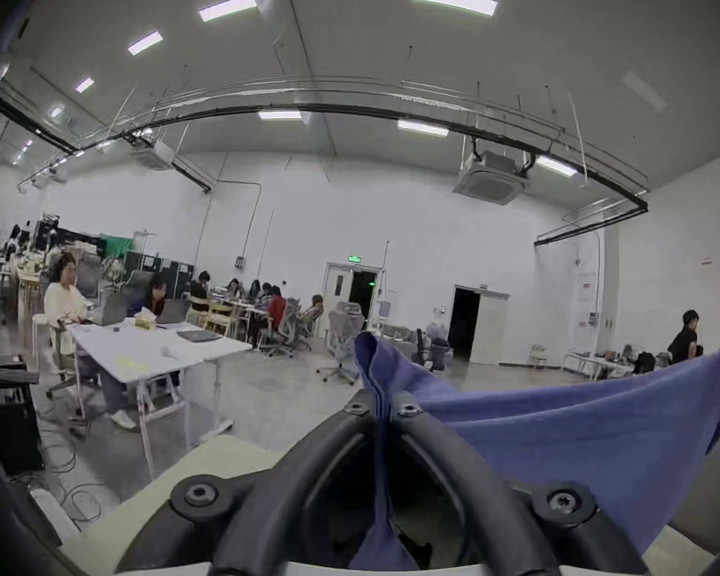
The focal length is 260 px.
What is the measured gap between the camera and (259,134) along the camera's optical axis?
6.34 m

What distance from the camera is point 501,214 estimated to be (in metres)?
6.67

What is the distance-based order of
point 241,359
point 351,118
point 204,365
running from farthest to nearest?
point 351,118, point 241,359, point 204,365

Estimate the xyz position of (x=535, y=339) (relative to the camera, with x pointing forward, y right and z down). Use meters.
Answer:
(6.370, 5.165, 1.594)

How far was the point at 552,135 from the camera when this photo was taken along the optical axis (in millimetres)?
3499

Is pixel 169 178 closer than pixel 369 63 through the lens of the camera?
No

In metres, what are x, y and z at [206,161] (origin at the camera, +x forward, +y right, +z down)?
(7.469, -5.568, -4.372)

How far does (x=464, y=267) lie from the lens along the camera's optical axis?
263.46 inches

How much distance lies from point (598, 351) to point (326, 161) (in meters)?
9.29

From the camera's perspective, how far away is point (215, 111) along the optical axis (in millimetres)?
3111

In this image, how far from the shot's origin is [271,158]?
7.29 m

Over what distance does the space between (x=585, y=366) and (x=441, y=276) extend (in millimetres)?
5046

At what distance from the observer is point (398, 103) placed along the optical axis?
4351 millimetres

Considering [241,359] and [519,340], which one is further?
[519,340]

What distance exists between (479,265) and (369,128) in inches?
185.70

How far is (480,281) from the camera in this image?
21.764 ft

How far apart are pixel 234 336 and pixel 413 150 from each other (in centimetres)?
617.9

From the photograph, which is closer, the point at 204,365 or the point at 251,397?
the point at 251,397

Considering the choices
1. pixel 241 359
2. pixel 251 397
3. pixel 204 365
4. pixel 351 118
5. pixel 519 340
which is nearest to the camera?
pixel 251 397

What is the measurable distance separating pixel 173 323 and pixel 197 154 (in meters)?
8.87

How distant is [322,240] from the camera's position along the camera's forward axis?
701.9cm

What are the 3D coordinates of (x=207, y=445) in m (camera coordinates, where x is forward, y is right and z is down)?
(0.921, -0.722, 0.722)

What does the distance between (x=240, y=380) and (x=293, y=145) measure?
667.4cm
